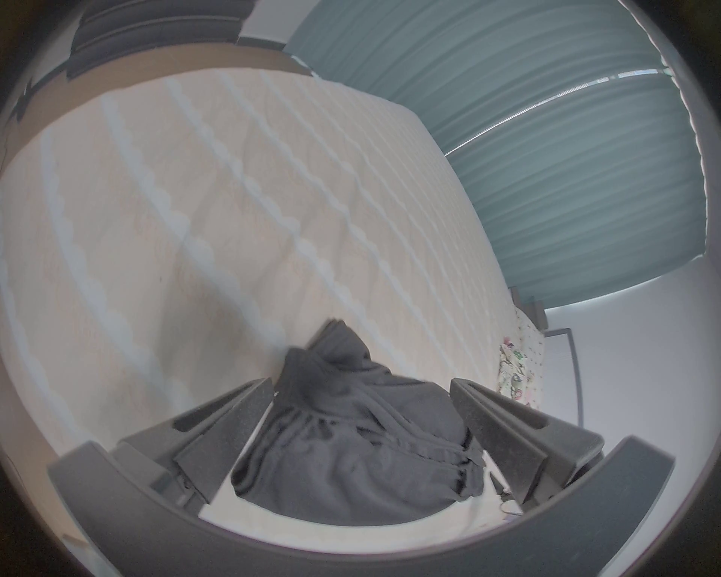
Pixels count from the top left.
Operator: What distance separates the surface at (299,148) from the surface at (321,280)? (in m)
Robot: I get 0.178 m.
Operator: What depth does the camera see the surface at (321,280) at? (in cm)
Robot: Maybe 18.5 cm.
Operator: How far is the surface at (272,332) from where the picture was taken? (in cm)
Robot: It's roughly 14.2 cm from the lens.
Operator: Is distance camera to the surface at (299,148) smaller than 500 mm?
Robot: yes
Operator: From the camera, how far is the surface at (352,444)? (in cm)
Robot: Roughly 15.0 cm.
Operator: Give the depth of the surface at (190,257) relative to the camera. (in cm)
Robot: The camera is 11.1 cm from the surface at (190,257).
